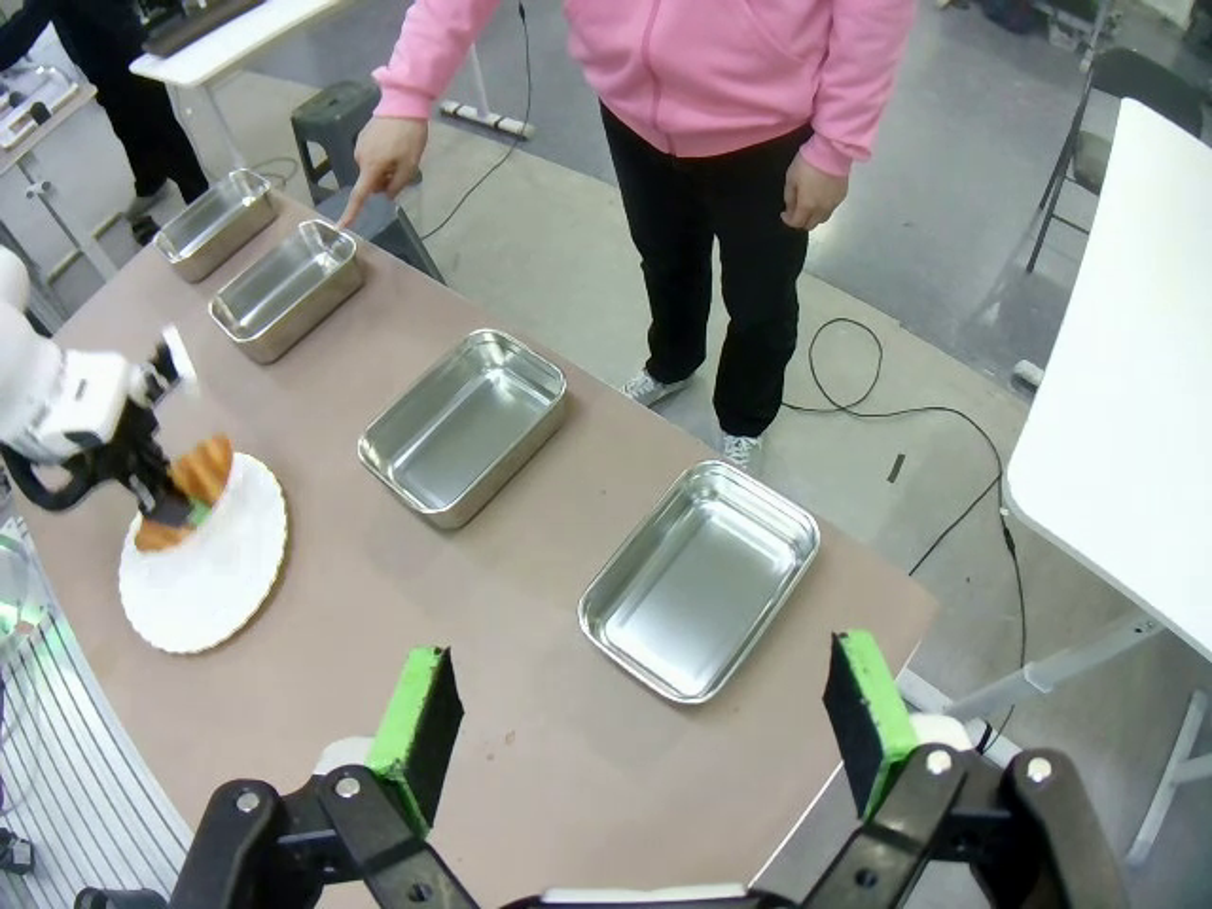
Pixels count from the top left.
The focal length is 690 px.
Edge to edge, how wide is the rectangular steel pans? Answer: 13 cm
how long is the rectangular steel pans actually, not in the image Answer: 19 cm
